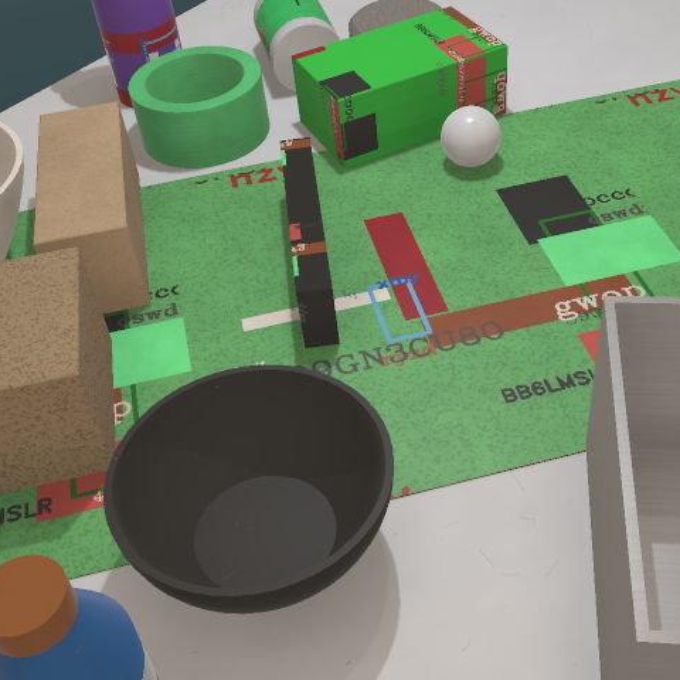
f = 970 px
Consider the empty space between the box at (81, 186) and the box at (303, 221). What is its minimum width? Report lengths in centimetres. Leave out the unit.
9
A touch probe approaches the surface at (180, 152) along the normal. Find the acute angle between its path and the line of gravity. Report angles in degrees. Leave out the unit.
90
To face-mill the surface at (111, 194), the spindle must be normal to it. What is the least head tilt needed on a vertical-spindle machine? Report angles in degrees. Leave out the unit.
0
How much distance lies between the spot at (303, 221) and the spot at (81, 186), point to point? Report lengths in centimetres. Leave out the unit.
14
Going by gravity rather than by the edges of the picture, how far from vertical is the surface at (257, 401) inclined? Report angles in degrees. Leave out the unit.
22
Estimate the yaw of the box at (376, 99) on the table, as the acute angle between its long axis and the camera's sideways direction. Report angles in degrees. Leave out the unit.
26
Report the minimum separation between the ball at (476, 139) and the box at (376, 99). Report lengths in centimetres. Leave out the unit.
2
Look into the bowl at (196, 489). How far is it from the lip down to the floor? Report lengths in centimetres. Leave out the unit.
5
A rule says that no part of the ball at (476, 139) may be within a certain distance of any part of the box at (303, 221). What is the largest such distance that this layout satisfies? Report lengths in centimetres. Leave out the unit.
9
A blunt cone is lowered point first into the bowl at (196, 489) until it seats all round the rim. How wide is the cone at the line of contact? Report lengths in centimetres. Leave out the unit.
13
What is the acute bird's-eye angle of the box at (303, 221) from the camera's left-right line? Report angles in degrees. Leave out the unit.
84
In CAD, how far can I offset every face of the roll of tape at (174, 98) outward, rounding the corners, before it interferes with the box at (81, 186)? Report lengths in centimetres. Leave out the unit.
2
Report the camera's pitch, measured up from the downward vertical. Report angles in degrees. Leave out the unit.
47
